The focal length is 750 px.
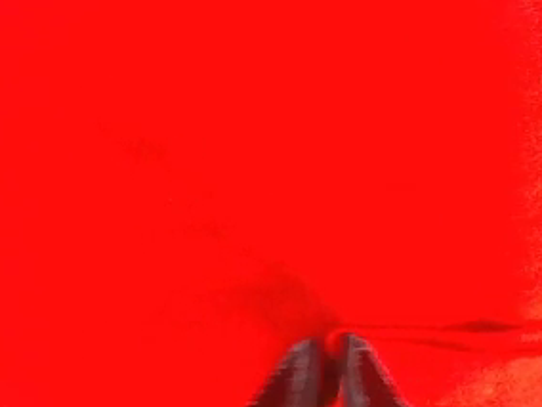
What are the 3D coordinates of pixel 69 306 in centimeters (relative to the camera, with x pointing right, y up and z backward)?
(-3.7, -1.9, -14.2)

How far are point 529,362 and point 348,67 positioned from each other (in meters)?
0.076

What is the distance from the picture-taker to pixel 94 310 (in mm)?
143

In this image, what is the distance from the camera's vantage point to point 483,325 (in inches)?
6.07

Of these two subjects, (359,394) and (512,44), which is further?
(512,44)

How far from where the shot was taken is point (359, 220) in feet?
0.476

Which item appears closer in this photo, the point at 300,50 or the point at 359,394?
the point at 359,394

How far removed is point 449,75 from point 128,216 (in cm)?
6.5

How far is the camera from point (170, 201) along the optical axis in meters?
0.140

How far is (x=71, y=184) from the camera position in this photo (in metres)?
0.136

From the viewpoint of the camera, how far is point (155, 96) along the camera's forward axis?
0.134 meters

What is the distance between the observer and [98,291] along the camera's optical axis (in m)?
0.142

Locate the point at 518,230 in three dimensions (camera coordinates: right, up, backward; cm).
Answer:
(5.0, -0.5, -14.8)

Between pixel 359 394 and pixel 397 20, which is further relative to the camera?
pixel 397 20

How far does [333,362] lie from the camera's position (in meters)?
0.151

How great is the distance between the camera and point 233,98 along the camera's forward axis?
0.446ft

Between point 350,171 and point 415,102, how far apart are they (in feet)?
0.058

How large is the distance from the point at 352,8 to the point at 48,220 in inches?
2.58

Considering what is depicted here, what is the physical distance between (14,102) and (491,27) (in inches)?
3.35

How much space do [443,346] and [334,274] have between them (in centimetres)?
3.0

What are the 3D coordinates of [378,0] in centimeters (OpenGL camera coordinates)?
(1.9, 3.6, -13.4)
